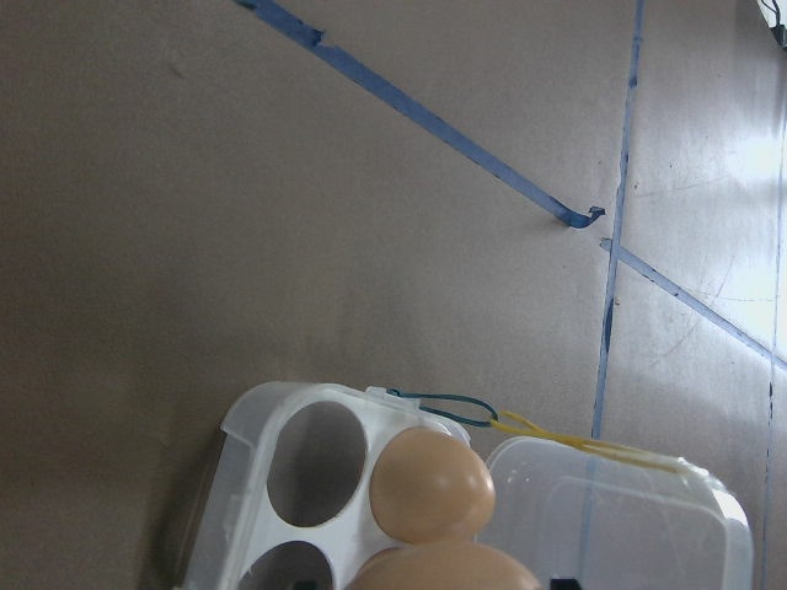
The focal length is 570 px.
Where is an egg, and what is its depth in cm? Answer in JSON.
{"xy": [431, 486], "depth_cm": 20.5}
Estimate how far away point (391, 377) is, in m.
0.261
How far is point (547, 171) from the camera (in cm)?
35.4
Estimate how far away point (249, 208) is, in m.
0.214
